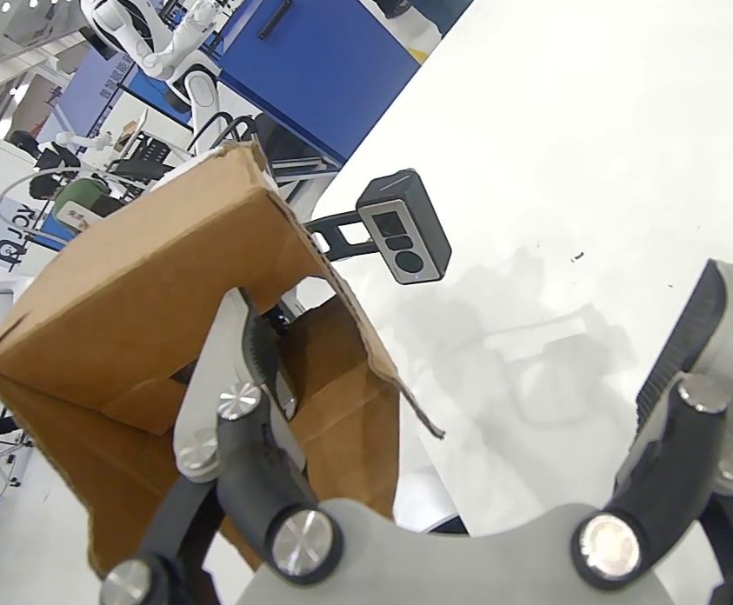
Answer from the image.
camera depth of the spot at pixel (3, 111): 530.7 cm.
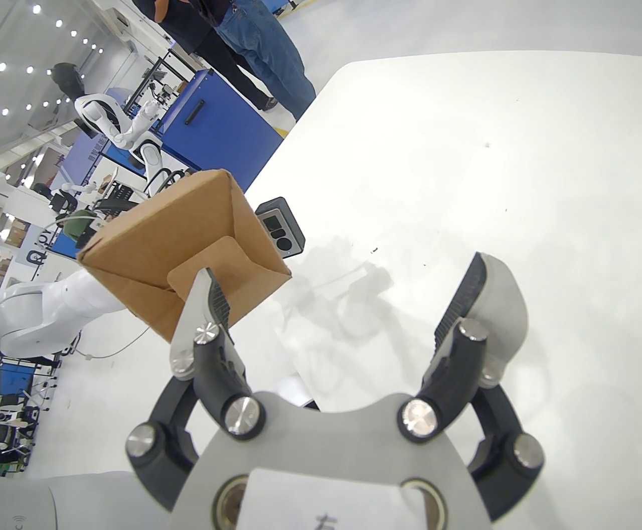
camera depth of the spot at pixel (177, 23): 172.8 cm.
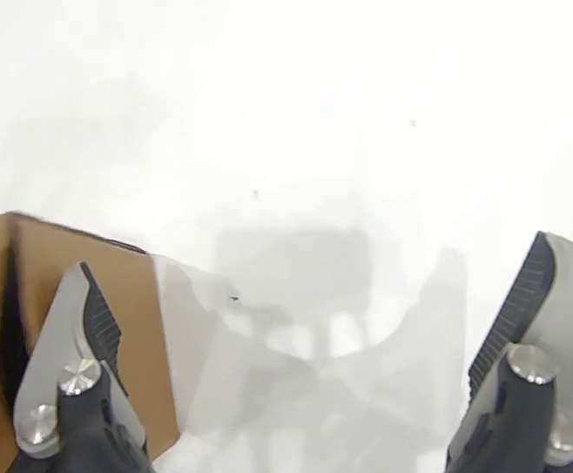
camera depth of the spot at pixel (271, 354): 17.5 cm.
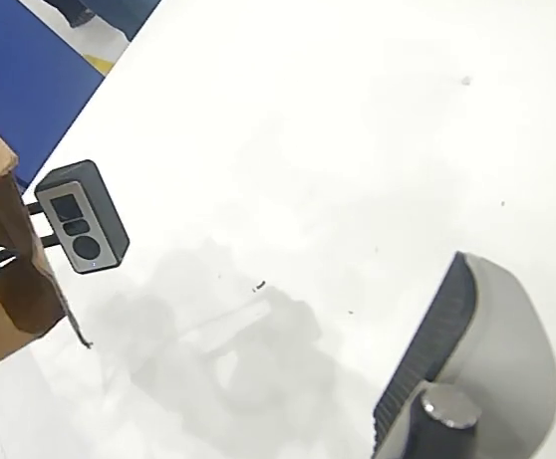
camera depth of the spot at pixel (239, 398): 33.7 cm.
